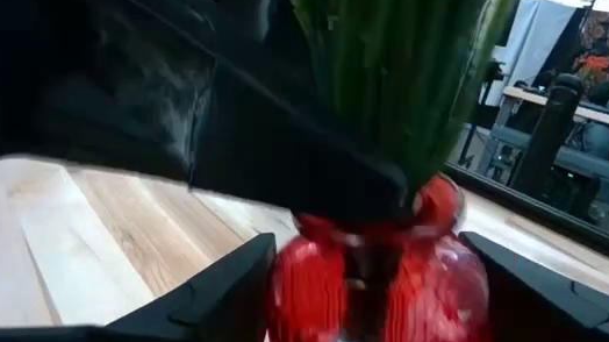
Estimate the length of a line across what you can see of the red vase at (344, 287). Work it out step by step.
True size: about 4.6 cm
Edge pixels: (268, 289), (485, 284)
Apparent size = sqrt((485 - 268)^2 + (289 - 284)^2) = 217 px
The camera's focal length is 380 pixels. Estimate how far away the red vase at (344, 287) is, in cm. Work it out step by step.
Distance = focal length * true size / apparent size = 380 * 4.6 / 217 = 8.1 cm
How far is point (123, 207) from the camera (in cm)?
29.1
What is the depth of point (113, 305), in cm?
20.5
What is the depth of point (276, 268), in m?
0.084
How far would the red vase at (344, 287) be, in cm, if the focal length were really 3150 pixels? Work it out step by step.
Distance = focal length * true size / apparent size = 3150 * 4.6 / 217 = 66.8 cm
